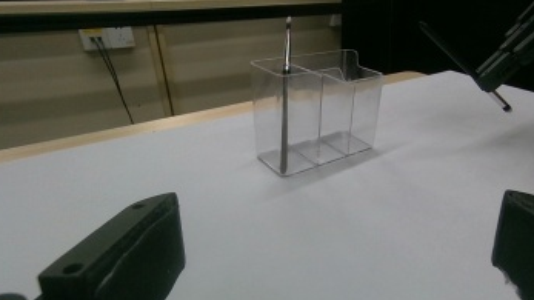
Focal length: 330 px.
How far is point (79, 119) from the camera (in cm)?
126.0
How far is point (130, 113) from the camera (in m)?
1.37
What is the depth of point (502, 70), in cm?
35.6
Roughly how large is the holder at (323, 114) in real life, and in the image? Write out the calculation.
True span: about 13.2 cm
Edges: (254, 115), (377, 109)
Span in the image = sqrt((377 - 254)^2 + (115 - 109)^2) = 123 px
